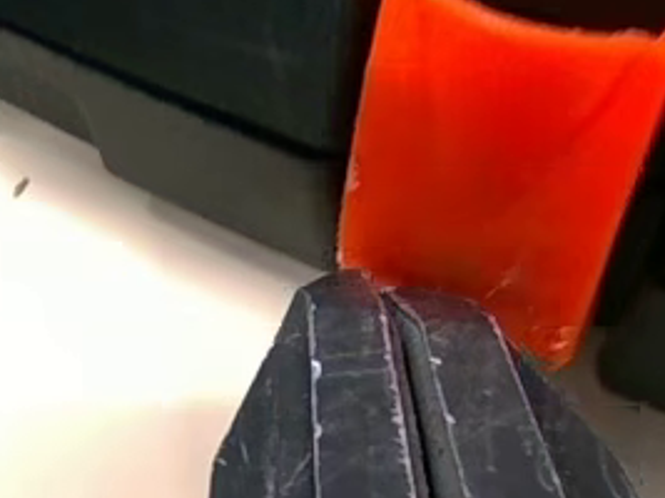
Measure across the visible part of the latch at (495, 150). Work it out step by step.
Actual span ≈ 2.6 cm
Edges: (359, 105), (630, 196)
Apparent span = √((630 − 359)² + (196 − 105)²) = 286 px
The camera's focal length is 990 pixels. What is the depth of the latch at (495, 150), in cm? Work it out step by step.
Depth = focal length × actual span / apparent span = 990 × 2.6 / 286 = 9.0 cm
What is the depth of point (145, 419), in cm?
12.4
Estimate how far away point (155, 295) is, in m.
0.14
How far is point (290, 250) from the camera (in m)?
0.13
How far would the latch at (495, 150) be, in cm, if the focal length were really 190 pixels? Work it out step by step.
Depth = focal length × actual span / apparent span = 190 × 2.6 / 286 = 1.7 cm
